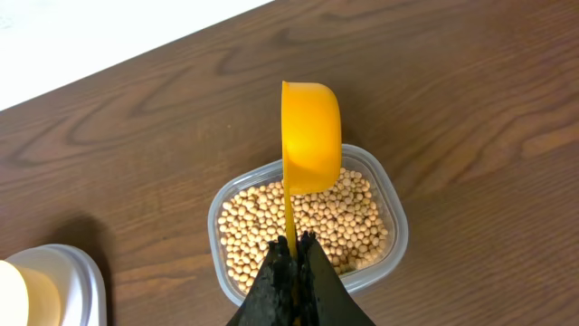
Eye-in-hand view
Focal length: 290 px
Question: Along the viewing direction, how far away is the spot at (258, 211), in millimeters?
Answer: 263 mm.

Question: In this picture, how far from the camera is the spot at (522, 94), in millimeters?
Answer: 328 mm.

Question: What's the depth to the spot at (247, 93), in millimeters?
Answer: 394 mm.

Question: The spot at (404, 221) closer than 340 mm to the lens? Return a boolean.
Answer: True

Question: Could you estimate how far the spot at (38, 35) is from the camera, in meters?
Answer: 0.386 m.

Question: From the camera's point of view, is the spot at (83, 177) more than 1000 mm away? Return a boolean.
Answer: False

